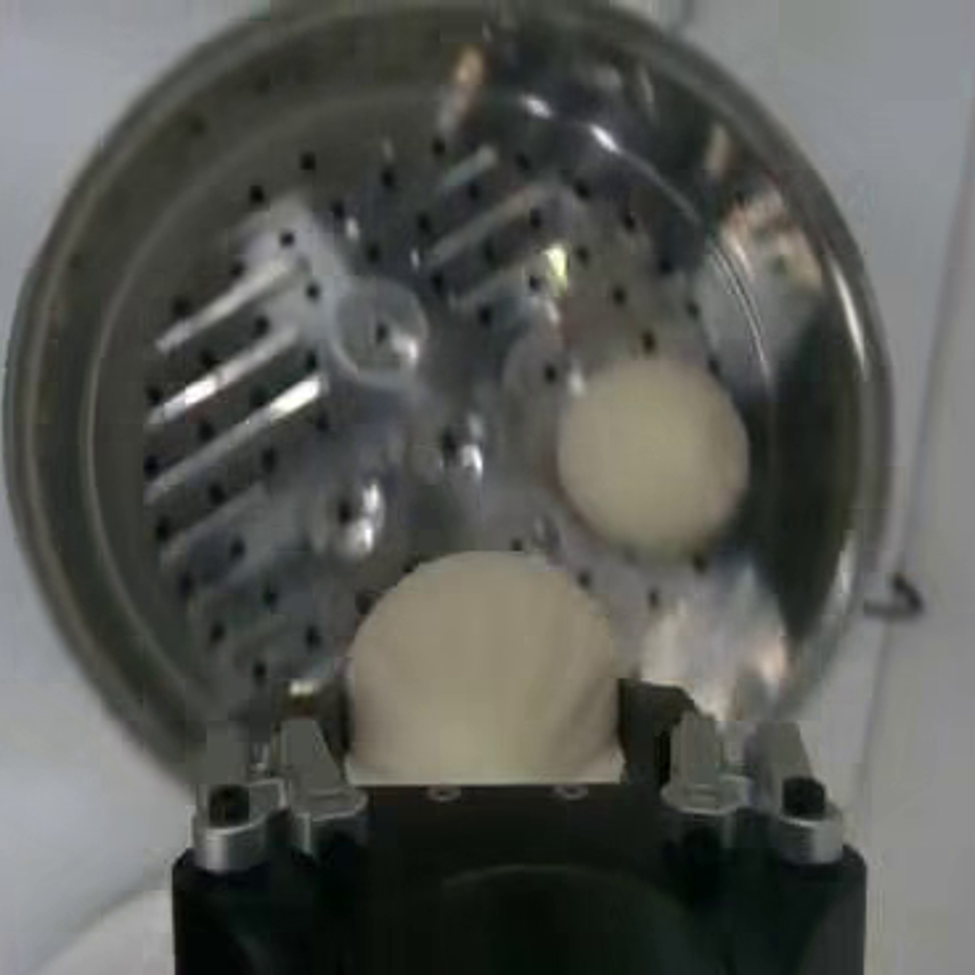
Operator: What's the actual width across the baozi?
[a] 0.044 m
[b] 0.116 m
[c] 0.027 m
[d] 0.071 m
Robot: [d] 0.071 m
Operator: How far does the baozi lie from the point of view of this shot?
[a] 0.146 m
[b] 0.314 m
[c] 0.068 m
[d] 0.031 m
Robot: [b] 0.314 m
